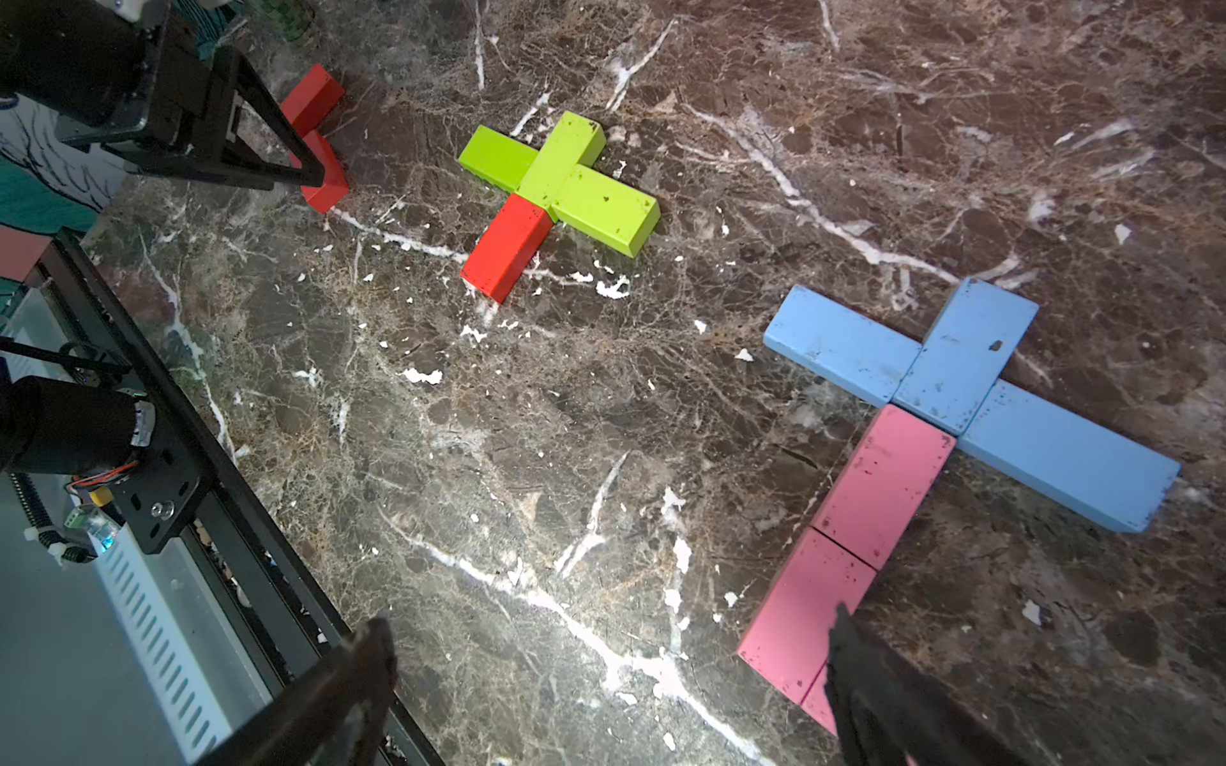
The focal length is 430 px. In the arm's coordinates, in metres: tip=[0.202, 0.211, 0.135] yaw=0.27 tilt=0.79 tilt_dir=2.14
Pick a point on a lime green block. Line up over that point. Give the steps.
Lime green block: at (495, 157)
Spot straight below the gripper: (683, 579)
Offset right in the image: about -0.111 m
Offset up in the image: about 0.243 m
Image right, in the arm's axes = (cos(yaw), sin(yaw)) = (cos(0.27), sin(0.27)) = (0.964, 0.267)
Image up, in the arm's axes = (-sin(yaw), cos(yaw)) = (-0.267, 0.964)
Move = offset right * image right + offset up * image up = -0.111 * (0.964, 0.267) + 0.243 * (-0.267, 0.964) = (-0.172, 0.205) m
New position = tip + move = (0.202, 0.211) + (-0.172, 0.205) = (0.030, 0.416) m
Distance to move = sqrt((-0.172)^2 + 0.205^2) = 0.268 m
Already lined up (within 0.02 m)? 0.268 >= 0.02, so no
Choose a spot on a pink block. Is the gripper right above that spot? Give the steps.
Pink block: at (866, 512)
Spot straight below the gripper: (683, 579)
Offset right in the image: about 0.080 m
Offset up in the image: about 0.029 m
Image right, in the arm's axes = (cos(yaw), sin(yaw)) = (cos(0.27), sin(0.27)) = (0.964, 0.267)
Image up, in the arm's axes = (-sin(yaw), cos(yaw)) = (-0.267, 0.964)
Move = offset right * image right + offset up * image up = 0.080 * (0.964, 0.267) + 0.029 * (-0.267, 0.964) = (0.069, 0.049) m
New position = tip + move = (0.202, 0.211) + (0.069, 0.049) = (0.271, 0.260) m
Distance to move = sqrt(0.069^2 + 0.049^2) = 0.085 m
Lined up (within 0.02 m)? 0.085 >= 0.02, so no
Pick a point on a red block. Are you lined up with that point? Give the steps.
Red block: at (517, 232)
Spot straight below the gripper: (683, 579)
Offset right in the image: about -0.091 m
Offset up in the image: about 0.187 m
Image right, in the arm's axes = (cos(yaw), sin(yaw)) = (cos(0.27), sin(0.27)) = (0.964, 0.267)
Image up, in the arm's axes = (-sin(yaw), cos(yaw)) = (-0.267, 0.964)
Move = offset right * image right + offset up * image up = -0.091 * (0.964, 0.267) + 0.187 * (-0.267, 0.964) = (-0.138, 0.156) m
New position = tip + move = (0.202, 0.211) + (-0.138, 0.156) = (0.064, 0.367) m
Distance to move = sqrt((-0.138)^2 + 0.156^2) = 0.208 m
Lined up (within 0.02 m)? 0.208 >= 0.02, so no
